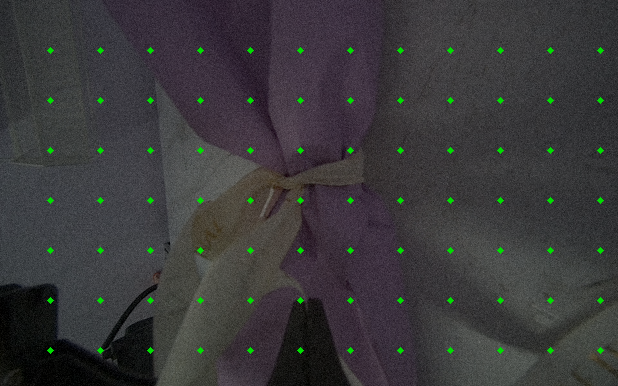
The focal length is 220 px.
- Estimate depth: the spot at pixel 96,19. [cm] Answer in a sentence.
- The camera is separated from the spot at pixel 96,19 by 47.2 cm.
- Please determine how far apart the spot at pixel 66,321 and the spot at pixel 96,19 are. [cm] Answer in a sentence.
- The straight-line distance between the spot at pixel 66,321 and the spot at pixel 96,19 is 65.6 cm.
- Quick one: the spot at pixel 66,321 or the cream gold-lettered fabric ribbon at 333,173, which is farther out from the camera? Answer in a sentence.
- Of the cream gold-lettered fabric ribbon at 333,173 and the spot at pixel 66,321, the one farther from the camera is the spot at pixel 66,321.
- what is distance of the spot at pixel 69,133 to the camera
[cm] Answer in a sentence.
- The spot at pixel 69,133 has a depth from the camera of 37.7 cm.
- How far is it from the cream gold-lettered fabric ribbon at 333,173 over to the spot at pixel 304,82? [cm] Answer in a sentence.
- Taking depth into account, the cream gold-lettered fabric ribbon at 333,173 and the spot at pixel 304,82 are 4.8 cm apart.
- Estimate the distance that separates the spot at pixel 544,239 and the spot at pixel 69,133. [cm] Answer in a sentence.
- The segment joining the spot at pixel 544,239 and the spot at pixel 69,133 has a length of 60.2 cm.
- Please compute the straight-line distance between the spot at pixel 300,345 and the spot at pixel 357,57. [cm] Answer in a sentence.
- The actual distance between the spot at pixel 300,345 and the spot at pixel 357,57 is close to 10.9 cm.
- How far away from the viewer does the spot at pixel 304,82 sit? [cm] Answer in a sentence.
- The camera is separated from the spot at pixel 304,82 by 8.9 cm.
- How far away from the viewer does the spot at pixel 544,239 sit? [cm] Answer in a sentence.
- The spot at pixel 544,239 lies at roughly 10.3 cm from the camera.
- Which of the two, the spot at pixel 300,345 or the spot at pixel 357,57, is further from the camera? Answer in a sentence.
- Measured from the camera, the farther of the spot at pixel 300,345 and the spot at pixel 357,57 is the spot at pixel 357,57.
